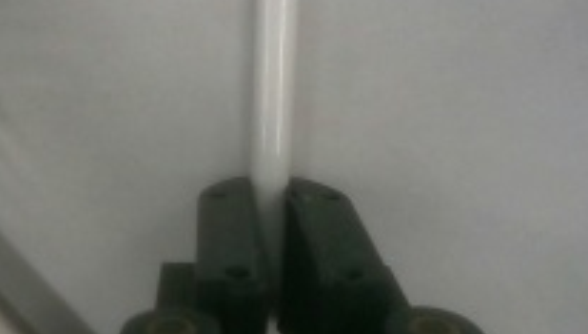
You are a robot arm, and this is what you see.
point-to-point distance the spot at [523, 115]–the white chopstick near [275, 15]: 4 cm
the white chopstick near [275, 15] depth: 10 cm
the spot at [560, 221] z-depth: 11 cm
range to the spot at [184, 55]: 10 cm
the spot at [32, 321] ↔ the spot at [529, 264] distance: 9 cm
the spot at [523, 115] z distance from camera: 11 cm
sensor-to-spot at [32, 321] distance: 11 cm
